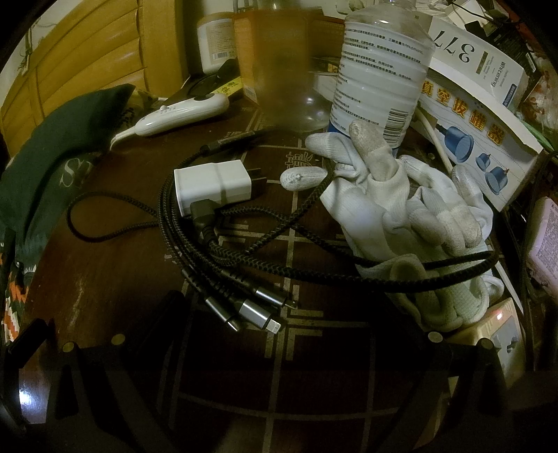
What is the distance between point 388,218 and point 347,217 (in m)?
0.02

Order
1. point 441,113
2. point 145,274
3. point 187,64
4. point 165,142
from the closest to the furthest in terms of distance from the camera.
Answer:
point 145,274 < point 441,113 < point 165,142 < point 187,64

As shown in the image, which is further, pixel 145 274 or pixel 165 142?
pixel 165 142

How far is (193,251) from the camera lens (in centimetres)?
12.7

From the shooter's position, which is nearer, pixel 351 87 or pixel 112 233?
pixel 351 87

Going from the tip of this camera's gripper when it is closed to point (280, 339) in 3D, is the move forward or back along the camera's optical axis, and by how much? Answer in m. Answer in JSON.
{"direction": "back", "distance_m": 0.025}

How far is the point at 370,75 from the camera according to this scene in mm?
88

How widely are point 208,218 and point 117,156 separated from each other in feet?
0.76

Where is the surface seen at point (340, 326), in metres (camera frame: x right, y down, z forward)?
(0.036, 0.055, 0.107)

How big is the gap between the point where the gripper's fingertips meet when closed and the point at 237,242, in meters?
0.04

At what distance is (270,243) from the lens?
136 millimetres

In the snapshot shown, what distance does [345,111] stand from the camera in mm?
114

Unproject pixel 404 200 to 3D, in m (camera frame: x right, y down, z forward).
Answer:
(0.068, -0.015, 0.099)

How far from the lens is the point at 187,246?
0.425 feet

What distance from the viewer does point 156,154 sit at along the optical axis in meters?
0.22

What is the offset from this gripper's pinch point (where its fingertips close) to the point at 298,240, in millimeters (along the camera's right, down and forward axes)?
(13, -29, 7)

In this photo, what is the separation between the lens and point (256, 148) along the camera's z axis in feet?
0.65

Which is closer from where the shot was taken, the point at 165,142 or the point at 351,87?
the point at 351,87

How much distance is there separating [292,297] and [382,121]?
0.12 m

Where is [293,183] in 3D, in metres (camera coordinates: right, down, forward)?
(0.010, -0.028, 0.129)

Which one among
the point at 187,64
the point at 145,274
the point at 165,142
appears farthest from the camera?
the point at 187,64

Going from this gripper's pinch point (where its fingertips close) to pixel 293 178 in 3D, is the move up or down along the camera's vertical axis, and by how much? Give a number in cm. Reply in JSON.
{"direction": "up", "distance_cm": 6.7}

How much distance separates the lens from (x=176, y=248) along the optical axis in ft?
0.42

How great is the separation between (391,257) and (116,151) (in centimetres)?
36.4

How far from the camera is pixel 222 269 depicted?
0.393 feet

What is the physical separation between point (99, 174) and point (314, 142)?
282 millimetres
